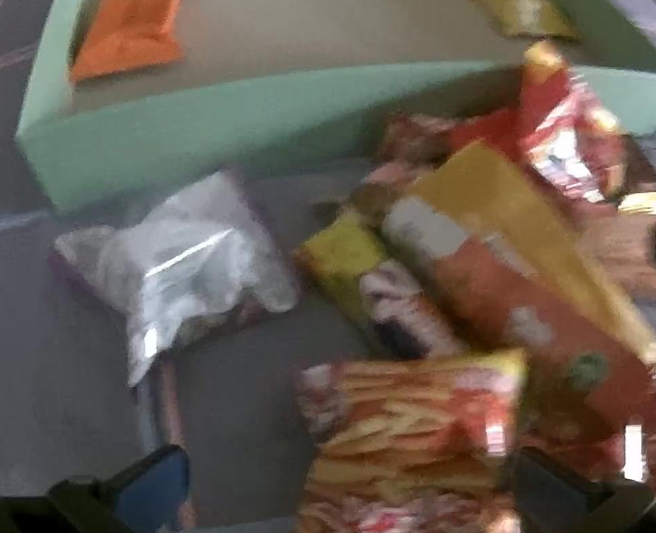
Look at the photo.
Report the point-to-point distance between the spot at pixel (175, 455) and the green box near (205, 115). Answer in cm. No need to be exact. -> 15 centimeters
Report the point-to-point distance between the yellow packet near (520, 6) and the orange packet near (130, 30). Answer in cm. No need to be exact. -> 28 centimeters
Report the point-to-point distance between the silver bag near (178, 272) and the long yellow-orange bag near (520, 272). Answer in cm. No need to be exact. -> 13 centimeters
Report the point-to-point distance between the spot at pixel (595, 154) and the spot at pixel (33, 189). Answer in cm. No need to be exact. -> 29 centimeters
